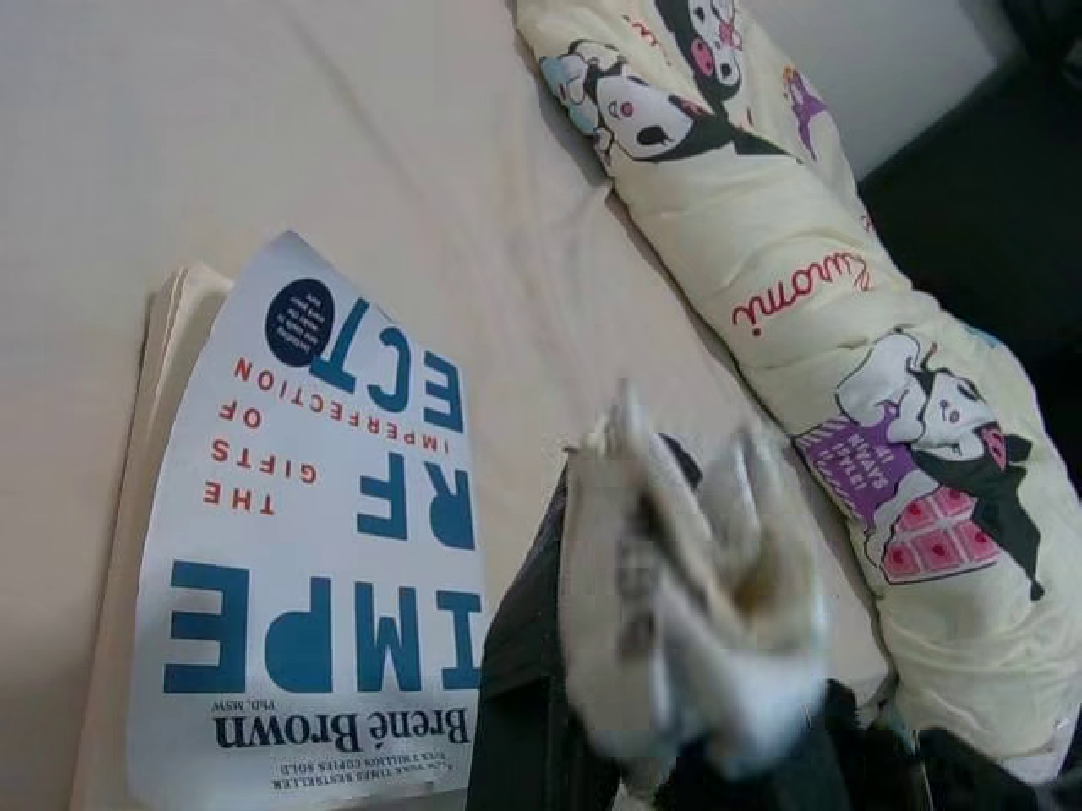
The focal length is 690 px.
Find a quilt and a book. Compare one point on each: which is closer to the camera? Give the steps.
Quilt: at (814, 289), depth ≈ 57.0 cm
Book: at (313, 560), depth ≈ 24.7 cm
Depths: 24.7 < 57.0
Closer to the camera: book
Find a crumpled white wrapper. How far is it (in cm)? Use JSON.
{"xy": [677, 607], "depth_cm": 6.5}
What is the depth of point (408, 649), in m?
0.261
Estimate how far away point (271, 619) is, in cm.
22.5
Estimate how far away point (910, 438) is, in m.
0.555
